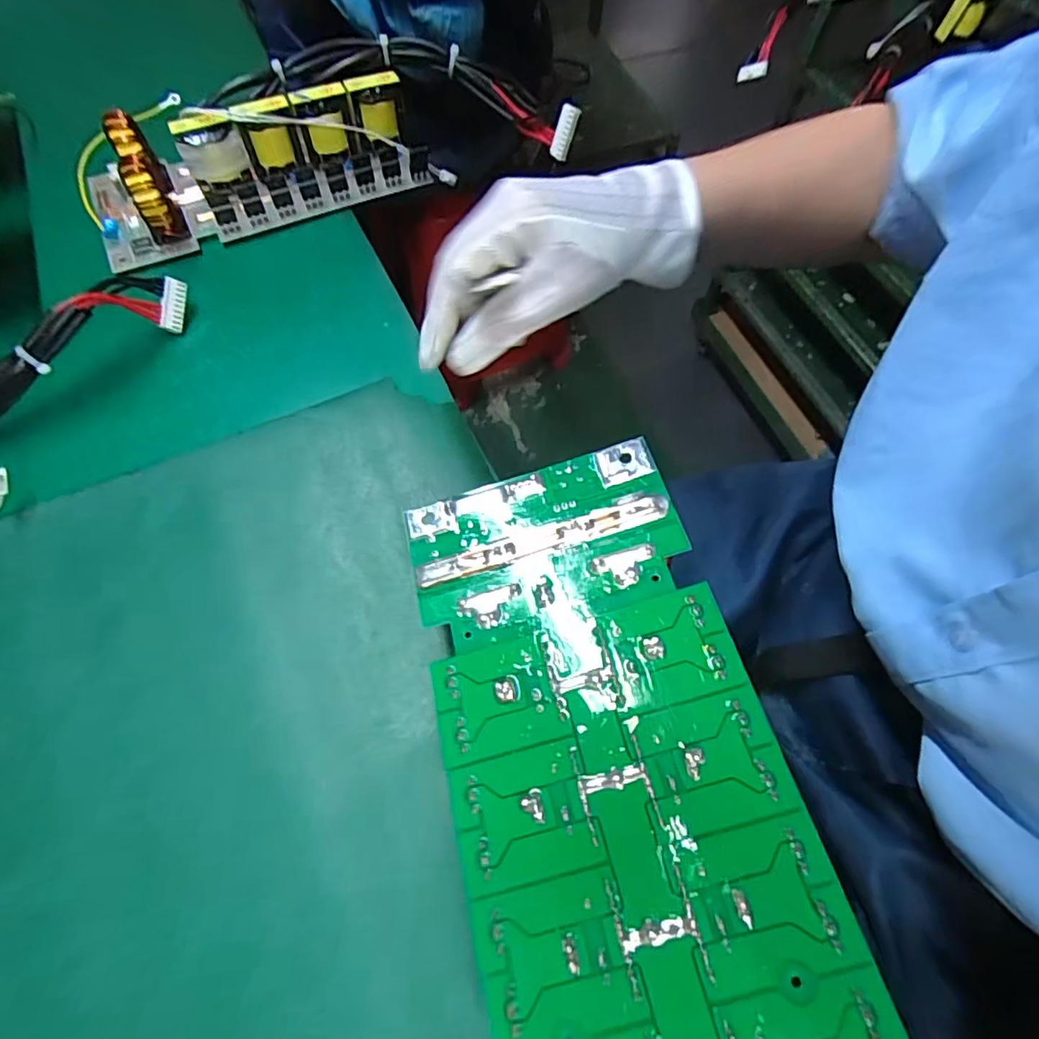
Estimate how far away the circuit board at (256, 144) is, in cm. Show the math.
Opposite edges: (81, 202), (400, 107)
True span ≈ 26.6 cm
Span in the image = √((400 - 81)² + (202 - 107)²) = 333 px
Focal length ≈ 570 px
Depth = focal length × true span / span in the image = 570 × 26.6 / 333 = 45.5 cm
